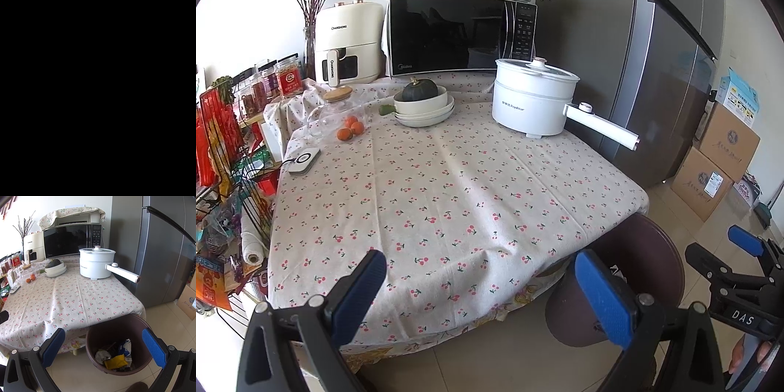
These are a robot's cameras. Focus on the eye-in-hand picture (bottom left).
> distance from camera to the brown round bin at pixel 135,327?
Its depth is about 0.384 metres.
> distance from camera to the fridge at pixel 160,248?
Its depth is about 0.448 metres.
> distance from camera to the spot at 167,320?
Its depth is about 0.662 metres.
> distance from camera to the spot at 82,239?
Its depth is about 0.622 metres.
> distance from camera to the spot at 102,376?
Its depth is about 0.361 metres.
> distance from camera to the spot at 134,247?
Its depth is about 0.525 metres.
